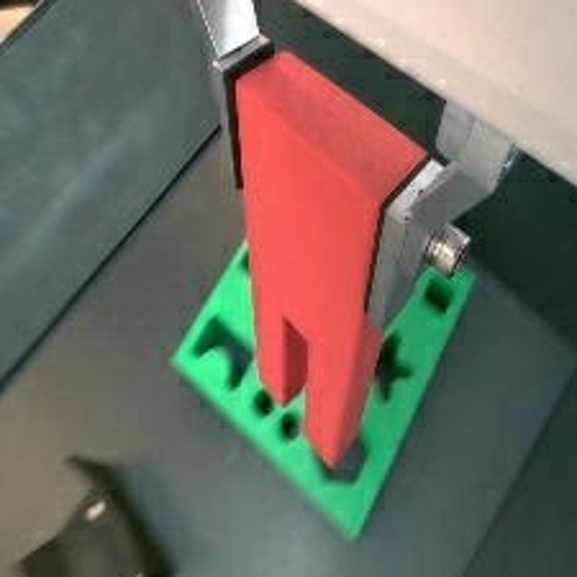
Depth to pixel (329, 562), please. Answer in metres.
0.392 meters
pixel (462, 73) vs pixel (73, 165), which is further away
pixel (73, 165)
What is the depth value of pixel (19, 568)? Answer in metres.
0.397 meters
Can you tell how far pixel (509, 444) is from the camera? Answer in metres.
0.402 meters
